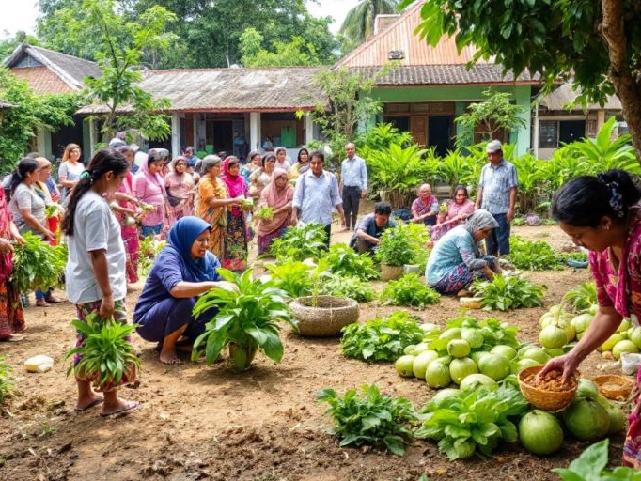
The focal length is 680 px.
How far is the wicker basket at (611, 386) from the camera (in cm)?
402.7
